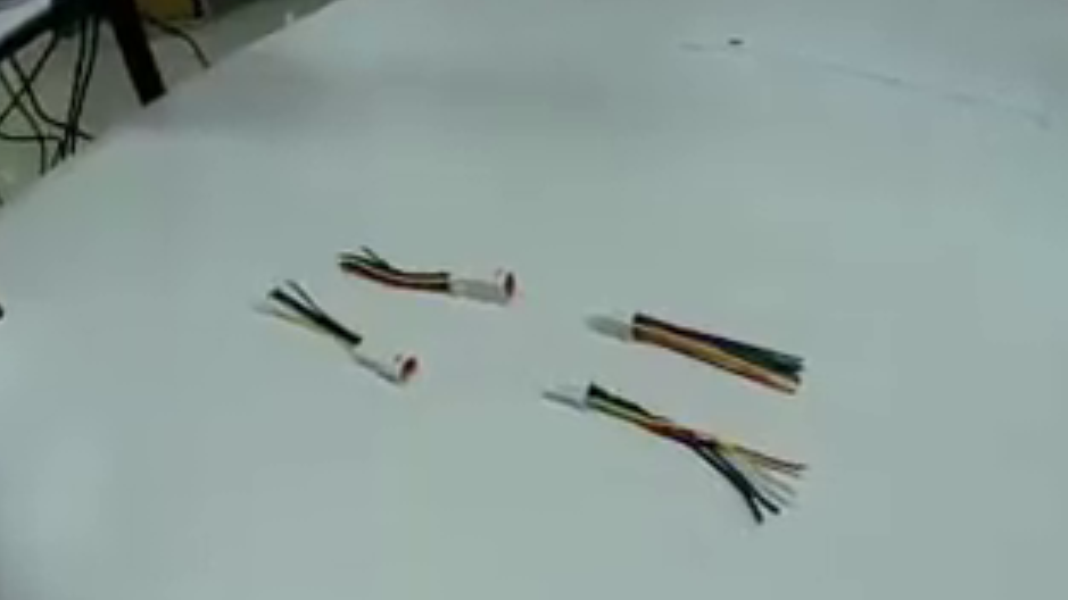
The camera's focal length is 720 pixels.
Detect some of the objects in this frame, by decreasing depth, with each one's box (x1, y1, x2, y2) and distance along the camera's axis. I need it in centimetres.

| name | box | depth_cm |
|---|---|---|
| multicolored wire connector | [338, 245, 519, 303] | 33.5 |
| multicolored wire connector | [263, 283, 420, 385] | 32.5 |
| multicolored wire connector | [594, 314, 802, 392] | 24.7 |
| multicolored wire connector | [546, 382, 805, 525] | 21.6 |

